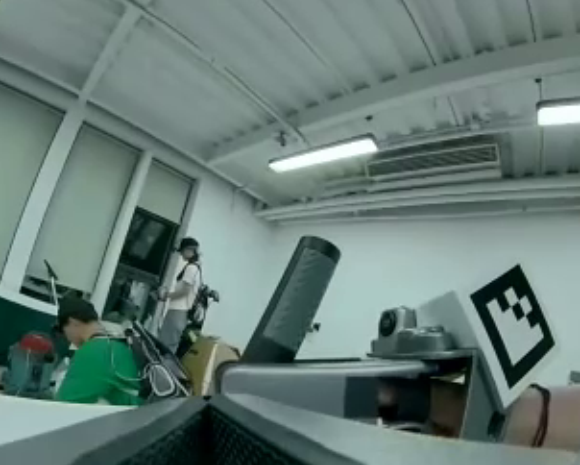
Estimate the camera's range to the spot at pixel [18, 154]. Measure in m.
Around 2.10 metres.
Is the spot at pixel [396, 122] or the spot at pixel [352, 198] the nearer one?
The spot at pixel [396, 122].
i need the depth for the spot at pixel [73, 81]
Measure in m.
Around 2.33 metres.
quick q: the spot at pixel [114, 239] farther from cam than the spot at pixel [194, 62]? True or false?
True.
